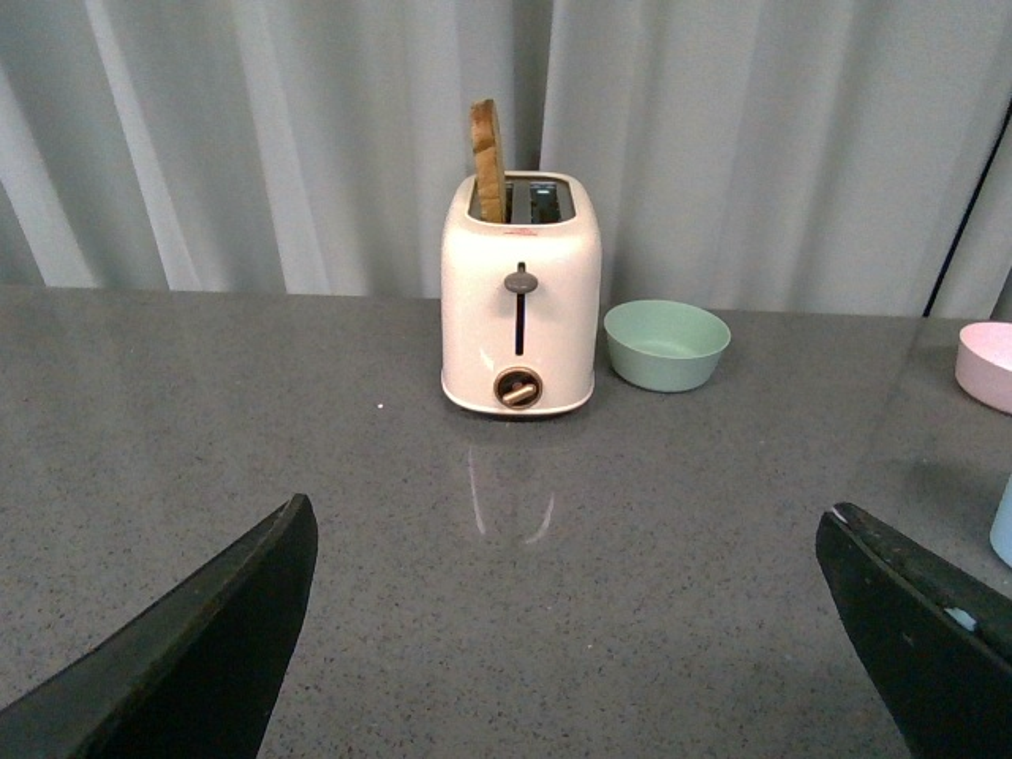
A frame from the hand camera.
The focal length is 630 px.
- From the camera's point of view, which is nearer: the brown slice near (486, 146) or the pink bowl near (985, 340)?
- the brown slice
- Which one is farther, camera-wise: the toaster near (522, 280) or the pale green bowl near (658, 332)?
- the pale green bowl
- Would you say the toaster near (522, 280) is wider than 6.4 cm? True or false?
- true
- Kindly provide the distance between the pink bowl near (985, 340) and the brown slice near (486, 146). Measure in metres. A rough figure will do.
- 0.54 m
